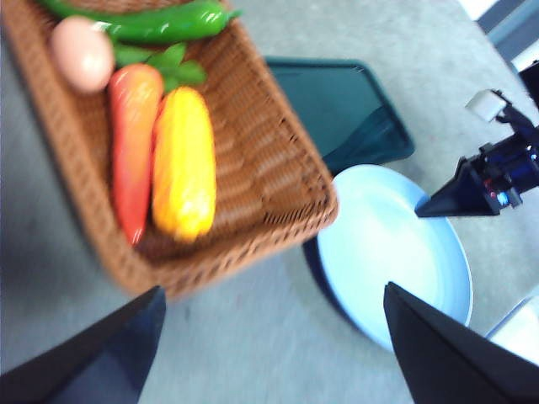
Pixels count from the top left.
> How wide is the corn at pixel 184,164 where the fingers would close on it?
46 millimeters
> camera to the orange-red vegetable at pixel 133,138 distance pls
289 millimeters
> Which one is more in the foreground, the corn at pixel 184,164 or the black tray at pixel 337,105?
the corn
